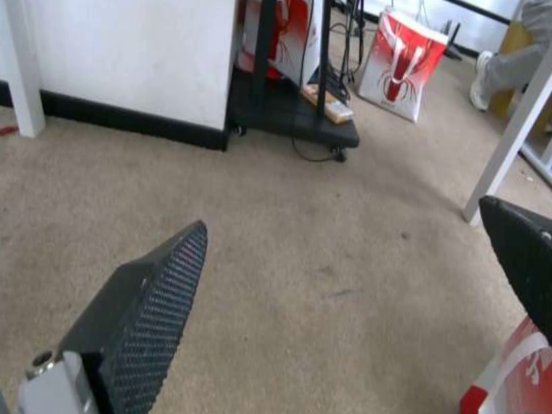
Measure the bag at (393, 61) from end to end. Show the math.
Physical size ≈ 26.0 cm
Edge pixels: (369, 52), (429, 76)
Size in pixels = sqrt((429 - 369)^2 + (76 - 52)^2) = 65 px
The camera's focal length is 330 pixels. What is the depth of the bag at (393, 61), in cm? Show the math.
Distance = focal length * physical size / size in pixels = 330 * 26.0 / 65 = 132.0 cm
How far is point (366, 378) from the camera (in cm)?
56.8
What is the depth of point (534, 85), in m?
0.841
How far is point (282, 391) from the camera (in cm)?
51.2
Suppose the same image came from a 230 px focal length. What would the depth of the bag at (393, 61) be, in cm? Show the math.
Distance = focal length * physical size / size in pixels = 230 * 26.0 / 65 = 92.0 cm
